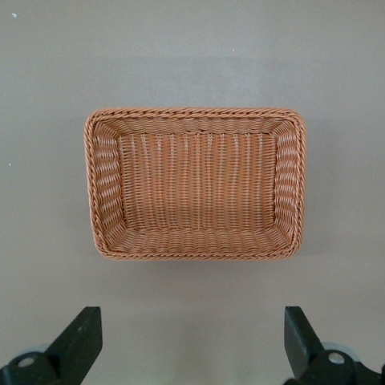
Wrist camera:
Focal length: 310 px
Looking at the picture, what's the actual width of the brown wicker basket near x=195, y=113? 24 centimeters
Can u tell how long the brown wicker basket near x=195, y=113 is 34 centimeters
Find the depth of the brown wicker basket near x=195, y=113. 47 centimeters
